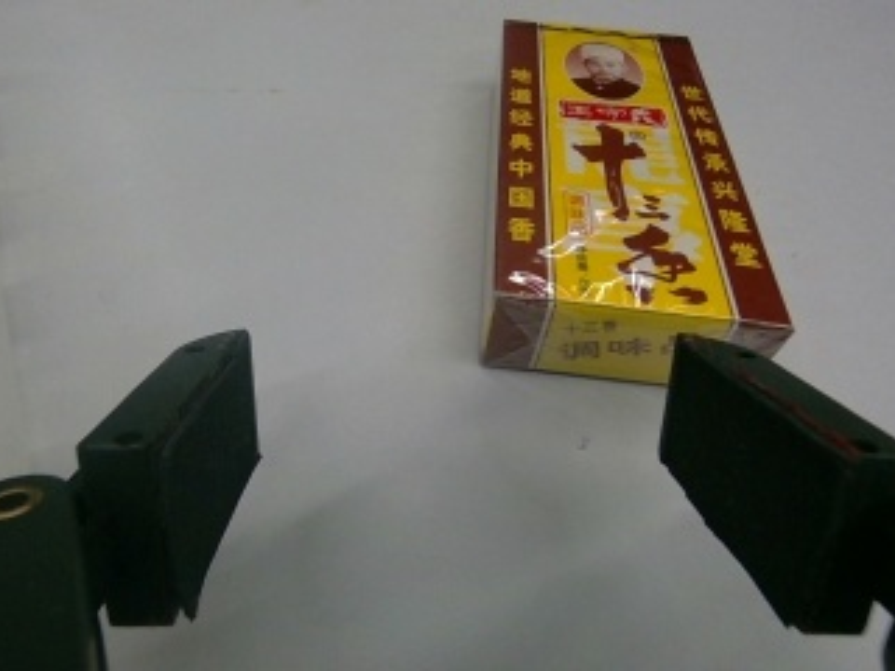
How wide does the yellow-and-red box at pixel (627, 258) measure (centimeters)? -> 5.9 cm
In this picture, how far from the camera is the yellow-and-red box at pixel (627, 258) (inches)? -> 5.0 in
